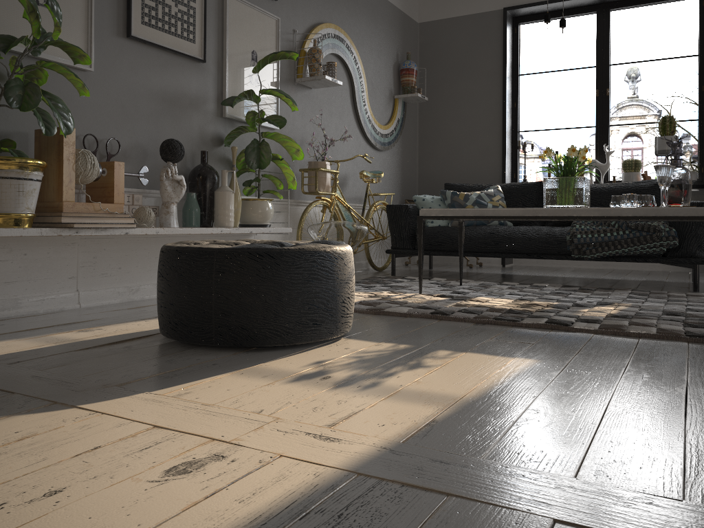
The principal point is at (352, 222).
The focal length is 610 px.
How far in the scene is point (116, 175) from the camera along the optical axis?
285cm

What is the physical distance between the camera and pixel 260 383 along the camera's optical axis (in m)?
1.58

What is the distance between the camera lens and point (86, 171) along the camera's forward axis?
8.83 ft

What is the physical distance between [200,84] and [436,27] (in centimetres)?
361

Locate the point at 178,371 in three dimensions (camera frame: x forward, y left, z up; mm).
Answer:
(1697, 484, -416)

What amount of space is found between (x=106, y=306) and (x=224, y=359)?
138cm

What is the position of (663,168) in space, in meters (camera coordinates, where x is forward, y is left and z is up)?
(3.11, -1.59, 0.28)

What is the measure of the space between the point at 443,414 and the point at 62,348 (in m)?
1.33

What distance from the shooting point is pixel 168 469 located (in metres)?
1.02

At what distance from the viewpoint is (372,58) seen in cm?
571

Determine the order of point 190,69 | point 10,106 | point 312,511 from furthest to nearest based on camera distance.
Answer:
point 190,69
point 10,106
point 312,511

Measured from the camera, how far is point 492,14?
6248 millimetres

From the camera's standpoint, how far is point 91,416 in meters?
1.30

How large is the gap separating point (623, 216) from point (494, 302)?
753mm

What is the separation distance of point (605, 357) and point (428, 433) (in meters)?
0.97

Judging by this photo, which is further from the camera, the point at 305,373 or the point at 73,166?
the point at 73,166

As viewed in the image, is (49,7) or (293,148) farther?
(293,148)

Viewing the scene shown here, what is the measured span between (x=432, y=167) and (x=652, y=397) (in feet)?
17.0

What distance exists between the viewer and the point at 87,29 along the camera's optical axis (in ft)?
9.80

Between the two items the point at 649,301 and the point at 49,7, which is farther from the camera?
the point at 649,301

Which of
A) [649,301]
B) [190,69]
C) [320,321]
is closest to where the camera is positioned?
[320,321]

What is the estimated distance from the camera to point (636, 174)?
18.5 ft

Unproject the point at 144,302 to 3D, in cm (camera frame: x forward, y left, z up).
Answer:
(315, 107, -42)
